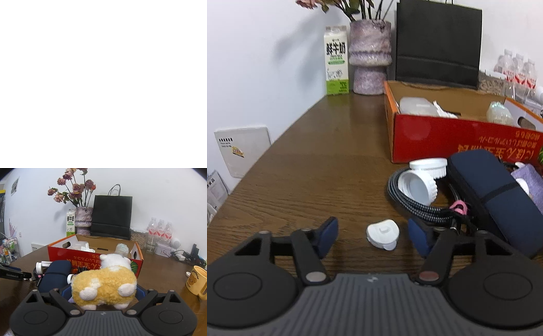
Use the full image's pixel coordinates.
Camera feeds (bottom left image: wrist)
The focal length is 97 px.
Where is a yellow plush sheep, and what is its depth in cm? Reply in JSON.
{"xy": [103, 283], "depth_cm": 10.7}
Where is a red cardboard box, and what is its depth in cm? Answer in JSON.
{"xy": [90, 257], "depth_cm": 28.5}
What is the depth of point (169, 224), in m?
0.518
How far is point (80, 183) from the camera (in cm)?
59.8
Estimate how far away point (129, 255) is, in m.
0.462
